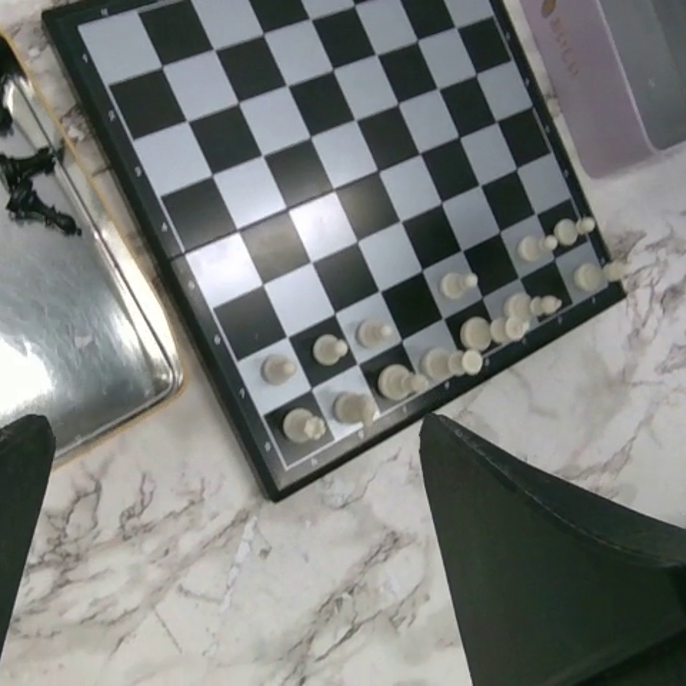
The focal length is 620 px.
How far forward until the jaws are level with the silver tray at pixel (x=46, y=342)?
12.6 cm.
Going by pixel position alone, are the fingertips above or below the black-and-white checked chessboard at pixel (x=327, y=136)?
In the image, the fingertips are below the black-and-white checked chessboard at pixel (x=327, y=136).
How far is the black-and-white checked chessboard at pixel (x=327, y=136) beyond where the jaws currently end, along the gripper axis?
Roughly 24.1 cm.
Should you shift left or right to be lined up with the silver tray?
I'd say left.
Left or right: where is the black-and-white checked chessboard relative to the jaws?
Right, no doubt.
